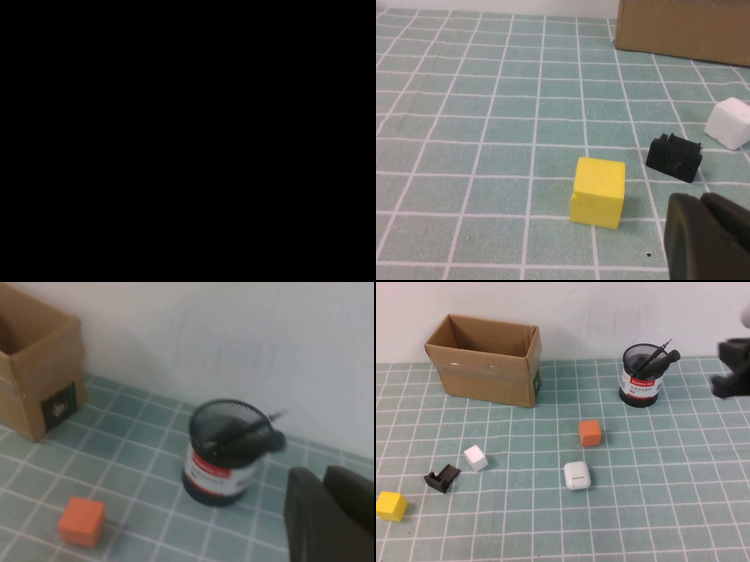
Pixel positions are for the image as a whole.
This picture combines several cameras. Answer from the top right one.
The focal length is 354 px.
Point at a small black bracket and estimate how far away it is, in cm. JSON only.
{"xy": [674, 158], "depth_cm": 29.1}
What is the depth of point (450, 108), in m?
0.36
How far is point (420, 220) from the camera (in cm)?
25.9
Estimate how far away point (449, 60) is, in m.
0.44
